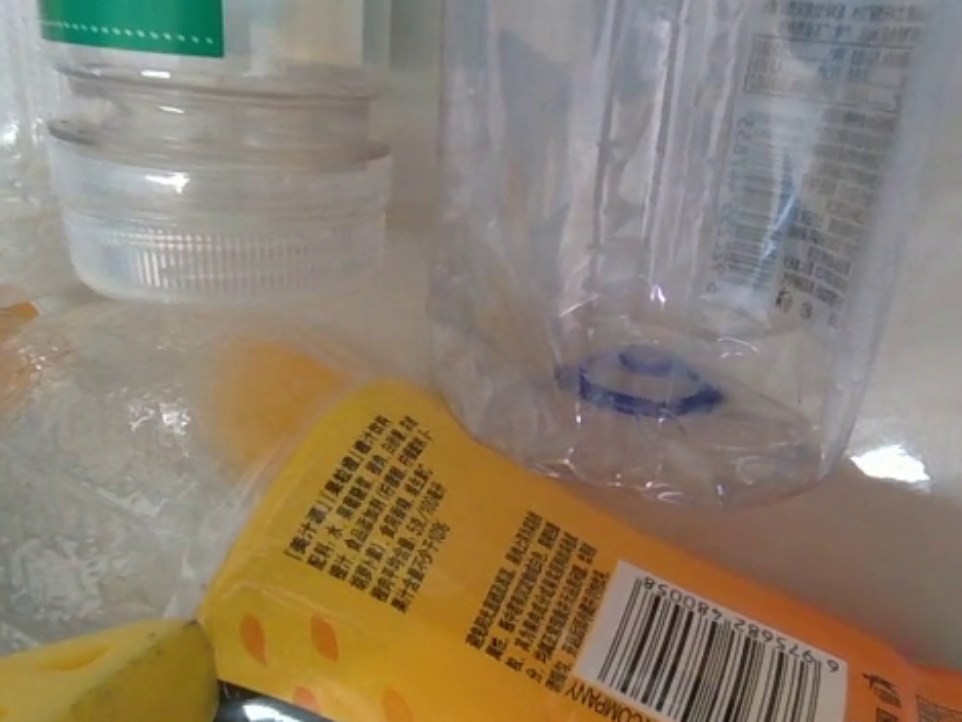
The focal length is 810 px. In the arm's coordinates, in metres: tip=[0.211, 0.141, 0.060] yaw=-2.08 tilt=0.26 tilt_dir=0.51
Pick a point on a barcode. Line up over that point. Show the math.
Barcode: at (608, 643)
Spot straight below the gripper: (594, 663)
Gap right in the image: about 0.001 m
Gap up in the image: about 0.002 m
Image right, in the arm's axes = (cos(yaw), sin(yaw)) = (cos(-2.08), sin(-2.08)) = (-0.487, -0.873)
Image up, in the arm's axes = (-sin(yaw), cos(yaw)) = (0.873, -0.487)
Move = gap right * image right + gap up * image up = 0.001 * (-0.487, -0.873) + 0.002 * (0.873, -0.487) = (0.001, -0.002) m
Target = tip + move = (0.211, 0.141) + (0.001, -0.002) = (0.212, 0.139) m
Length of the move = sqrt(0.001^2 + (-0.002)^2) = 0.002 m
Lined up to begin with (within 0.02 m)? 0.002 < 0.02, so yes
